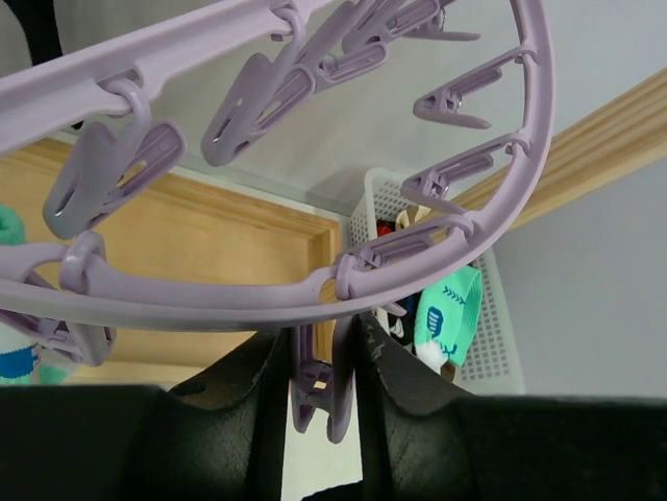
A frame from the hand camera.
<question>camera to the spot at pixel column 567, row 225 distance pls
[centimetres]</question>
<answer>It's about 64.1 cm away.</answer>
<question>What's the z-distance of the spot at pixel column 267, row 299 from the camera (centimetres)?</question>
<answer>That's 9.7 cm.</answer>
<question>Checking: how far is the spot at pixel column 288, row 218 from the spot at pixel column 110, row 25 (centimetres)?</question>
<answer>Looks like 28.7 cm.</answer>
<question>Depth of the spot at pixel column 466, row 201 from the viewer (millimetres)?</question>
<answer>Close to 353 mm.</answer>
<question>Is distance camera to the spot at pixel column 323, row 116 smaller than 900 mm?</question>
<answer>yes</answer>
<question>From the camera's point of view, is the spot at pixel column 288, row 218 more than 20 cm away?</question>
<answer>yes</answer>
